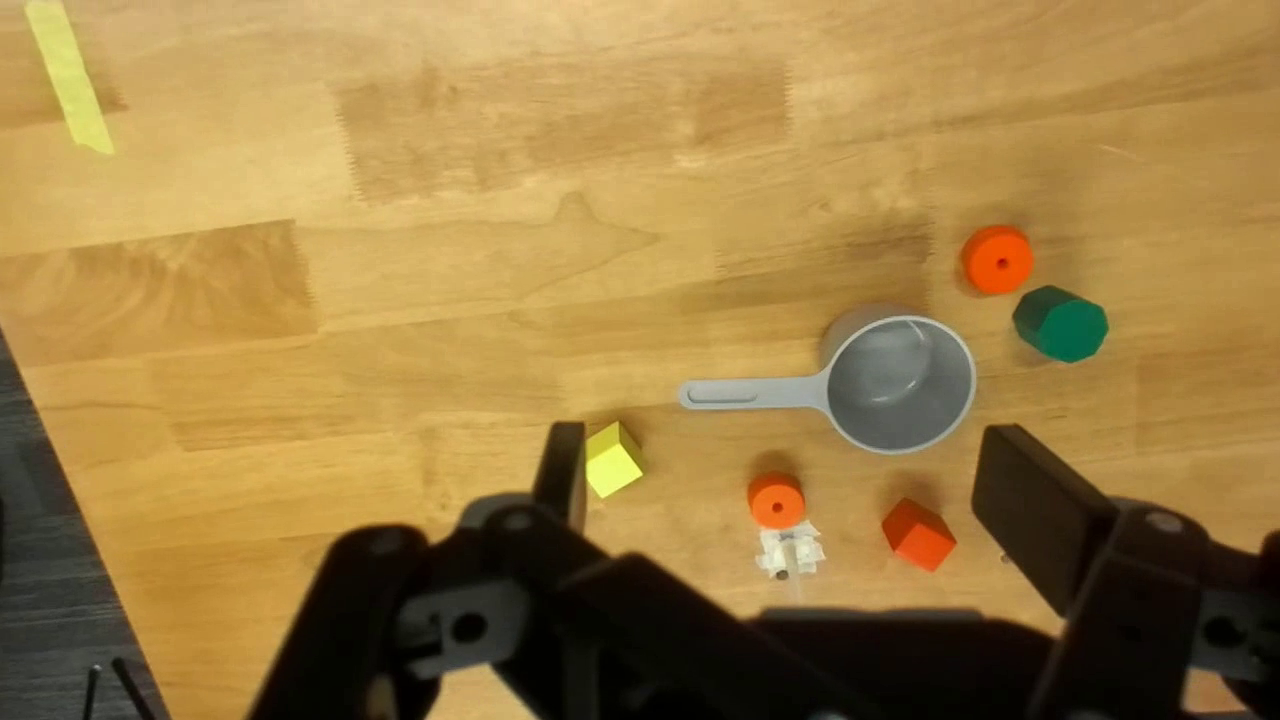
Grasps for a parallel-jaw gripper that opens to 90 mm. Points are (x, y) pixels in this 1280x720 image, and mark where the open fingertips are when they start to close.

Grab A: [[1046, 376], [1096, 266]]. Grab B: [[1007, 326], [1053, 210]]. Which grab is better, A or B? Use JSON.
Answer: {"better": "A", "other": "slips"}

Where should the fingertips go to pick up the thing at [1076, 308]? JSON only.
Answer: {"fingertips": [[1019, 357], [1082, 275]]}

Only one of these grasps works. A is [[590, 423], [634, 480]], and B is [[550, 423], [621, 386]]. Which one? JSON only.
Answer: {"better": "A", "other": "misses"}

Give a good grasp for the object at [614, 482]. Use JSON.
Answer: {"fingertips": [[583, 445], [658, 460]]}

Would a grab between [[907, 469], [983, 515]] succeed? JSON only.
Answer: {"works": false, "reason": "misses"}

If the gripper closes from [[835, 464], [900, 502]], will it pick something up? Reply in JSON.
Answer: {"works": false, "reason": "finger_hits_object"}

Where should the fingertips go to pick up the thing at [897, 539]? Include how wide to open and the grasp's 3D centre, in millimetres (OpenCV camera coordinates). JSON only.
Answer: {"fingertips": [[898, 561], [941, 494]], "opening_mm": 59, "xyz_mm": [191, 114, 509]}

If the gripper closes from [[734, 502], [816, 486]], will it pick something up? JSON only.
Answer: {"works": true}

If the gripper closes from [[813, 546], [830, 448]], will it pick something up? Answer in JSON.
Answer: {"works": false, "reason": "misses"}

